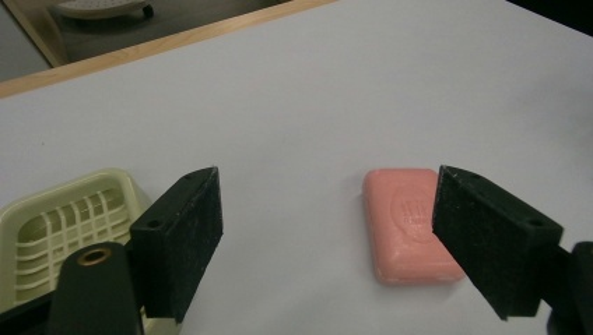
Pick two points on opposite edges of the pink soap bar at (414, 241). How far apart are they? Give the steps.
True size ≈ 7.4 cm
Edges: (404, 170), (420, 281)
Size in pixels = √((420 − 404)² + (281 − 170)²) = 112 px
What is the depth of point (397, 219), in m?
0.19
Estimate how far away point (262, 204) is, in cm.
22.8
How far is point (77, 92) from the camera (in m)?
0.31
